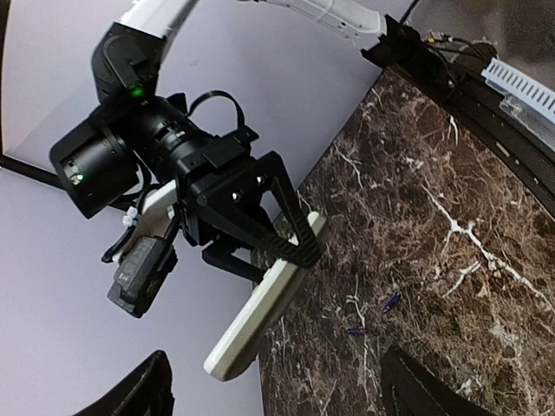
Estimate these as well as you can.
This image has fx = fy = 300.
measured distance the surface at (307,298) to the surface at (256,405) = 32.7 cm
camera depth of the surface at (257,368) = 72.3 cm
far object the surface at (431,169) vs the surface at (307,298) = the surface at (307,298)
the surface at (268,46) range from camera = 63.1 cm
